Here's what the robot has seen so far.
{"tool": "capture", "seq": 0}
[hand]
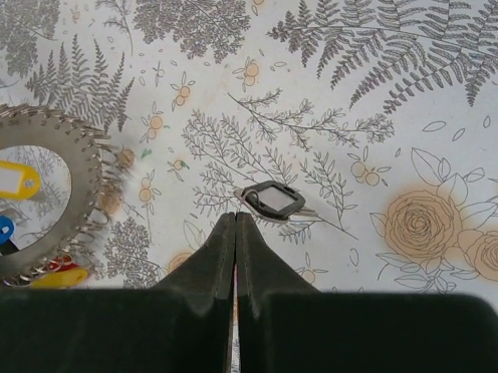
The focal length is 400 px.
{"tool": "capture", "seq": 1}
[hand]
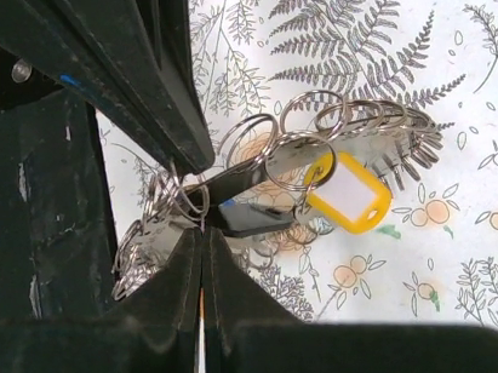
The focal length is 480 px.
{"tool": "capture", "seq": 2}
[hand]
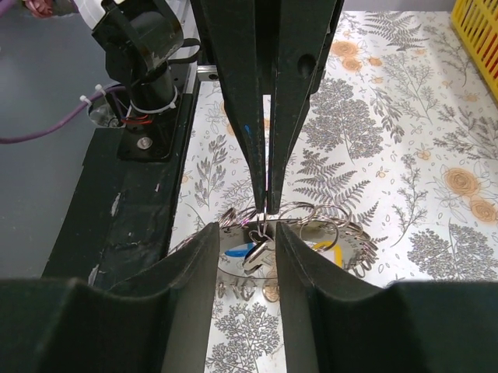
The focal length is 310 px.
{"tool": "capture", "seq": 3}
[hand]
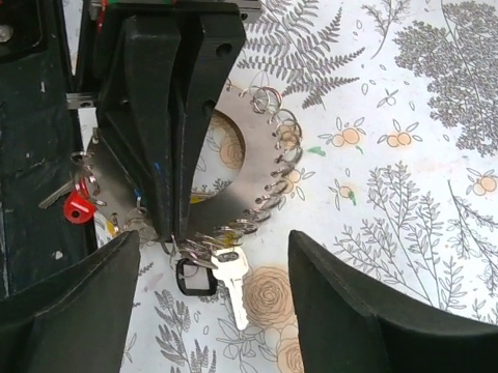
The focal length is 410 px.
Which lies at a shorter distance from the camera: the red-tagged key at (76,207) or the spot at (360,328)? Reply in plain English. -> The spot at (360,328) is nearer.
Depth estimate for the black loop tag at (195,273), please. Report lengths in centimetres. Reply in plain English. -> It's about 26.1 centimeters away.
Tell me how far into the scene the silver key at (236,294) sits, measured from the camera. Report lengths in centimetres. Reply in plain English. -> It's 26.0 centimeters away.
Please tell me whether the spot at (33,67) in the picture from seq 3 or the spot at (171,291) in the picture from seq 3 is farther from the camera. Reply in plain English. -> The spot at (33,67) in the picture from seq 3 is more distant.
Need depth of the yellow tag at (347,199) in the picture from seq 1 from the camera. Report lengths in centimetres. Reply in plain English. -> Looks like 17.4 centimeters.
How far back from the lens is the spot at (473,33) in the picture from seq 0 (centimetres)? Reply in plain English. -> Depth: 21.9 centimeters.
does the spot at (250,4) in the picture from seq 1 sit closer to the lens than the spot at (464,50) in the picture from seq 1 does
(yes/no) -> no
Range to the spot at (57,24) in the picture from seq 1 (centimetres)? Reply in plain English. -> It's about 10.7 centimeters away.
